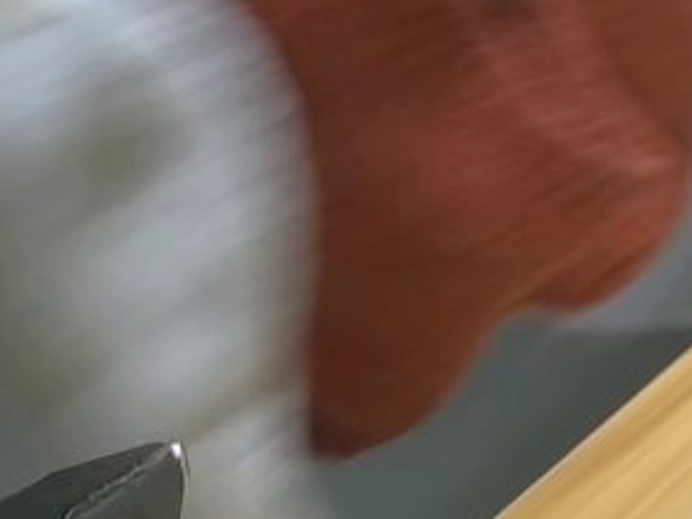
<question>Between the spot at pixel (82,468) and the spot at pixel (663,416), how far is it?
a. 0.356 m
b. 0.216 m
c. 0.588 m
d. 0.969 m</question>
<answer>b. 0.216 m</answer>
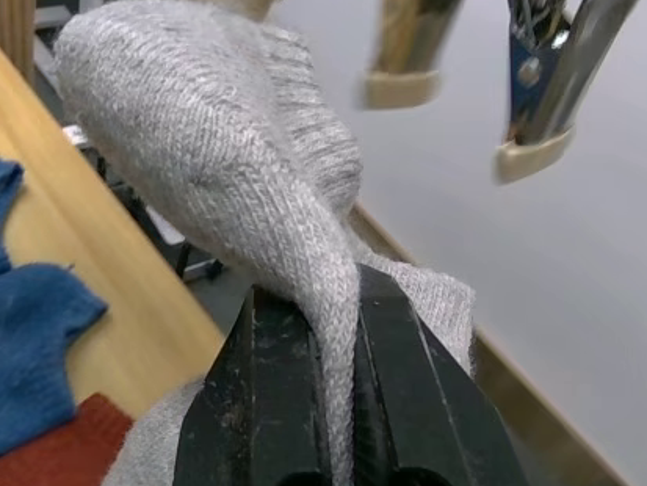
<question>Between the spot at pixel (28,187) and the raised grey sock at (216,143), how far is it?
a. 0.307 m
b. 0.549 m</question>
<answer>a. 0.307 m</answer>
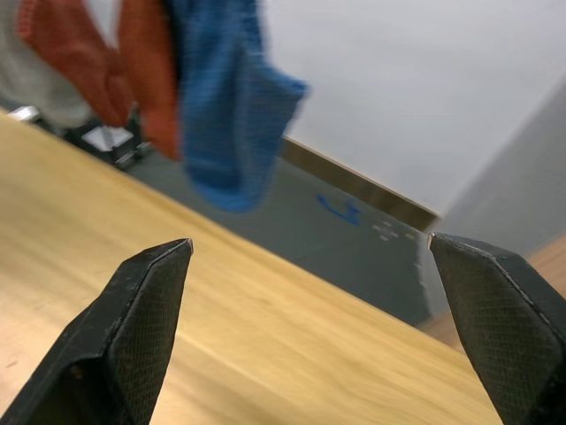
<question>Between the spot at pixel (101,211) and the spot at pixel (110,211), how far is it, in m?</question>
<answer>0.008 m</answer>
